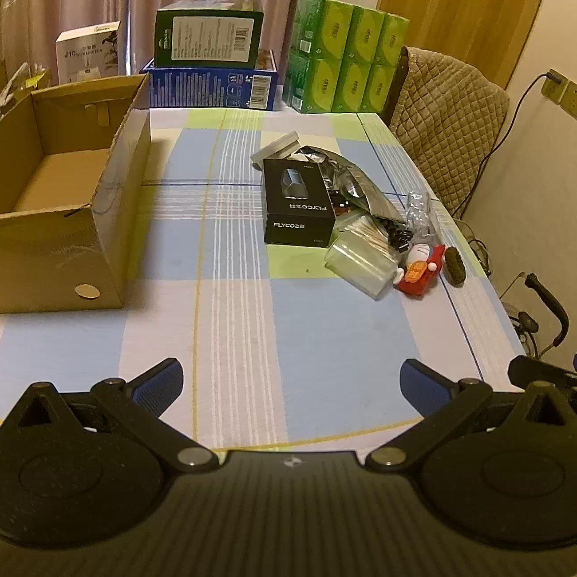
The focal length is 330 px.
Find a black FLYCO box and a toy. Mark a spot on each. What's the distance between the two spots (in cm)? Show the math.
Black FLYCO box: pixel (299, 217), depth ~ 36.5 cm
Toy: pixel (412, 281), depth ~ 35.0 cm
Offset in the image plane ~ 14.4 cm
Depth offset = 36.5 - 35.0 = 1.5 cm
Straight-line distance = sqrt(offset in the image plane**2 + depth offset**2) = sqrt(14.4**2 + 1.5**2) = 14.5 cm
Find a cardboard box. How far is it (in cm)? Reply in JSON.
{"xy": [43, 199], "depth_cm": 36.9}
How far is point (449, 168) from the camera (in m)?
0.93
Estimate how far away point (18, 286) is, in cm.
23.2
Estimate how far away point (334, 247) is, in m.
0.37
